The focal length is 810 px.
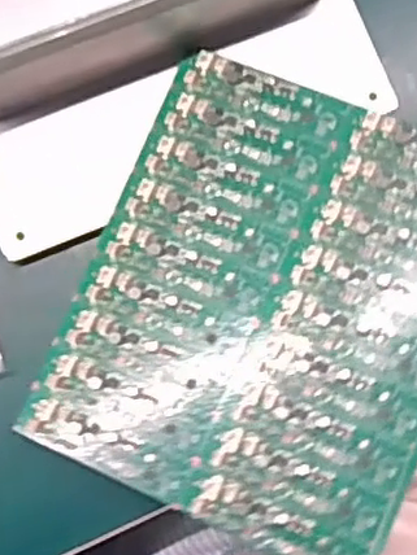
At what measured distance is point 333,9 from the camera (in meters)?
0.40

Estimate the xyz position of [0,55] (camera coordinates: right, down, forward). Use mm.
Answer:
(-85, -92, 341)

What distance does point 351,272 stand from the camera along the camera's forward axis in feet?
1.17

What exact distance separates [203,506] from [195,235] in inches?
4.77

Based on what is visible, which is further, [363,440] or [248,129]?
[248,129]

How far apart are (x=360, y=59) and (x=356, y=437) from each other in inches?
7.20

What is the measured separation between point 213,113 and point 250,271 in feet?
0.25

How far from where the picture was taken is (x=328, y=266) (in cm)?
35.8

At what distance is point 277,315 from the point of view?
360 millimetres

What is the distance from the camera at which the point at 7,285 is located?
38.9cm

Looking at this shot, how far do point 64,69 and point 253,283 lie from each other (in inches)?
4.99

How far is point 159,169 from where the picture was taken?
38.2cm

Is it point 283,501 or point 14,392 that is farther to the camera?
point 14,392

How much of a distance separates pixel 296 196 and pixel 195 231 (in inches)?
1.93

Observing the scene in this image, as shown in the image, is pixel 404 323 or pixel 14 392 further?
pixel 14 392

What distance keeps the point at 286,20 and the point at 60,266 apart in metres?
0.16

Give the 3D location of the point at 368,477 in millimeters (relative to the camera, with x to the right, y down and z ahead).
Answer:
(68, 85, 340)

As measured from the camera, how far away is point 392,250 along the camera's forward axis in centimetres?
35.3

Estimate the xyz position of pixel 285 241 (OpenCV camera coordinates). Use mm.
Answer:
(35, -16, 365)

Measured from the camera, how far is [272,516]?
0.35 meters

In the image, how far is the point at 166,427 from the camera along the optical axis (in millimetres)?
366
